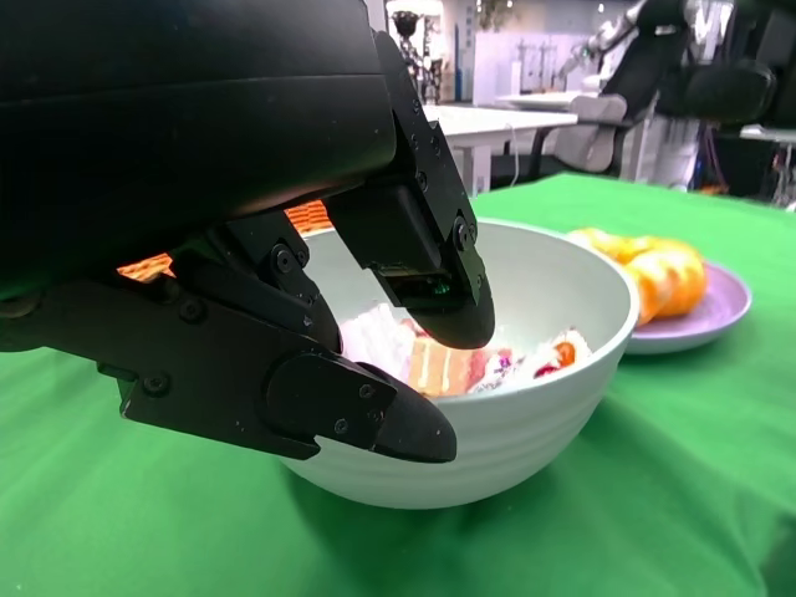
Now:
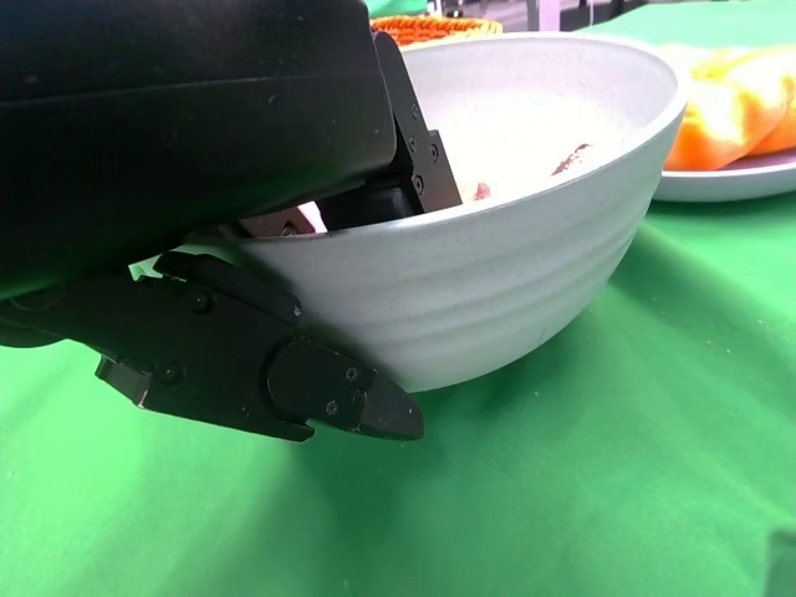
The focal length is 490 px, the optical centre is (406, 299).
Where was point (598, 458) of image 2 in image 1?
[557, 568]
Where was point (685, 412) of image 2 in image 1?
[618, 530]
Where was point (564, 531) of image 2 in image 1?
out of view
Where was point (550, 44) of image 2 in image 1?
[509, 233]
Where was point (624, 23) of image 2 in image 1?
[548, 186]
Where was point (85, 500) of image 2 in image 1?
out of view
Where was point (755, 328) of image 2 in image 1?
[663, 463]
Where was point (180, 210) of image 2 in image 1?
on the gripper
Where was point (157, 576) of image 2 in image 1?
out of view
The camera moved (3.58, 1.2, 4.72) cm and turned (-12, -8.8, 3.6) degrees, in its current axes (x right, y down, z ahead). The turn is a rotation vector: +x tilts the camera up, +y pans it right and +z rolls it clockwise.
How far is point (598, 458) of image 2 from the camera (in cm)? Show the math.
Same point in image 1: (557, 568)
Lens distortion: small
Without the rotation = (557, 568) rotated by (12, 8.8, -3.6) degrees = (640, 447)
Disparity in x = 640 − 598 = 42 px
Pixels from centre = 640 − 406 = 234 px
Depth = (focal length × move right − pixels from centre × move ahead) ÷ disparity = (490 × 3.58 − 234 × 4.72) ÷ 42 = (1754.2 − 1104.48) ÷ 42 = 649.72 ÷ 42 = 15.5 cm
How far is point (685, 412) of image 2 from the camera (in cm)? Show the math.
Same point in image 1: (618, 530)
Lens distortion: small
Without the rotation = (618, 530) rotated by (12, 8.8, -3.6) degrees = (706, 412)
Disparity in x = 706 − 685 = 21 px
Pixels from centre = 706 − 406 = 300 px
Depth = (focal length × move right − pixels from centre × move ahead) ÷ disparity = (490 × 3.58 − 300 × 4.72) ÷ 21 = (1754.2 − 1416) ÷ 21 = 338.2 ÷ 21 = 16.1 cm
